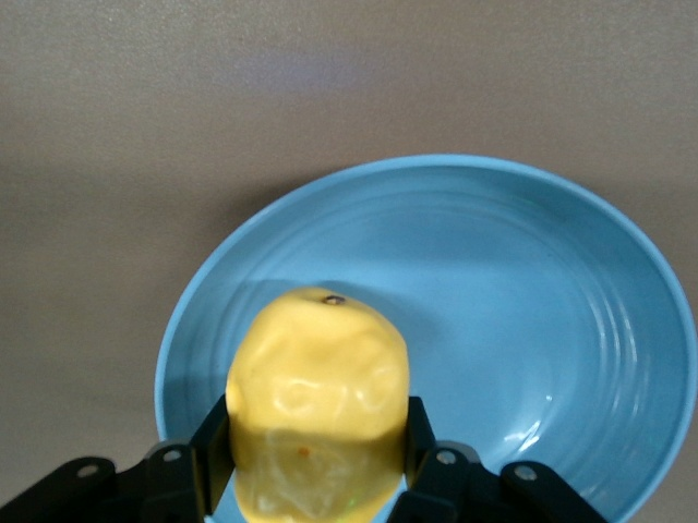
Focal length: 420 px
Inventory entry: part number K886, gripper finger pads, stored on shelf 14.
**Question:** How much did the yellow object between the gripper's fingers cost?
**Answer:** I can't tell its price from the photo.

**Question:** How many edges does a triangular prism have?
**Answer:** Nine edges

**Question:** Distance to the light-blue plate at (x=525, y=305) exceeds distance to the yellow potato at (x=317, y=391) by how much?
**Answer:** 1.6 inches

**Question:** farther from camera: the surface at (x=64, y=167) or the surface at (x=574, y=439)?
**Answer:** The surface at (x=574, y=439)

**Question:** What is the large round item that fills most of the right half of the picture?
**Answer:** A blue plate or shallow bowl

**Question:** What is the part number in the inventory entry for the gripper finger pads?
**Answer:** The part number is K886.

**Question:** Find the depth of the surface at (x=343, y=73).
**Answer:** 5.4 inches

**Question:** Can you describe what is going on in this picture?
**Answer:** A black two-fingered gripper has its fingers on either side of a lumpy yellow object that looks like a fruit or a potato. Behind it is a shiny blue plate or shallow bowl. The dish sits on a plain grey-brown surface.

